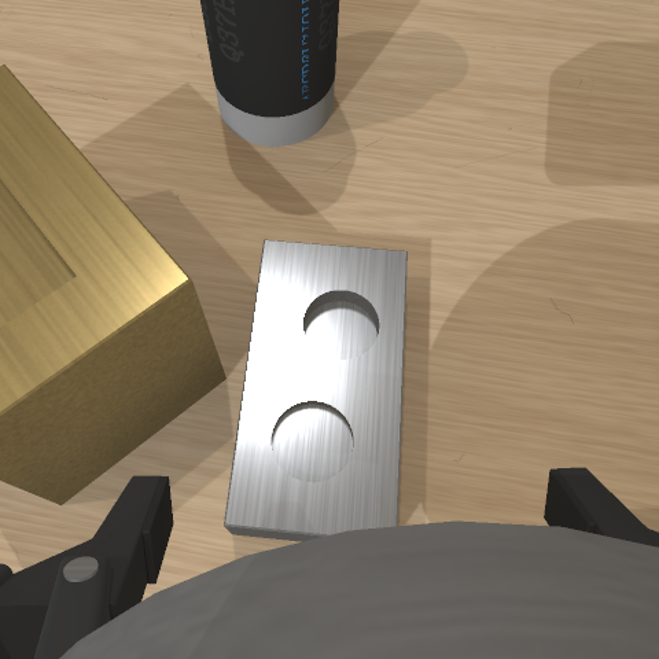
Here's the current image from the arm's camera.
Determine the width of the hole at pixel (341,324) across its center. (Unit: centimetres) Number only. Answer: 2
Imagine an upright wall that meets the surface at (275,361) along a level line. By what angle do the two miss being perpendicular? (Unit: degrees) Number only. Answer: 0
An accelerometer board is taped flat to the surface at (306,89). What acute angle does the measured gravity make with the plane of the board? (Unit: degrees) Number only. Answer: 0
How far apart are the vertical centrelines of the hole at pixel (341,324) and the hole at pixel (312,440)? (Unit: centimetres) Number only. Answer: 3
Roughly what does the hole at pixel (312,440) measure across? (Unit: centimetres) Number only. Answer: 2
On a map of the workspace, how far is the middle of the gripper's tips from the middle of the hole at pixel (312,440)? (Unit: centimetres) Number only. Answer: 2
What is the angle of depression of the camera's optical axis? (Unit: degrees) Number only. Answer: 66
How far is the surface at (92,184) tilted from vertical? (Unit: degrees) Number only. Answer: 90
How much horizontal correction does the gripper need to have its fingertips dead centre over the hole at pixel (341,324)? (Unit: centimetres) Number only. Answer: 5
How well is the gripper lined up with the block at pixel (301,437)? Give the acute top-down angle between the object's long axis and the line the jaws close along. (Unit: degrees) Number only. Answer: 83
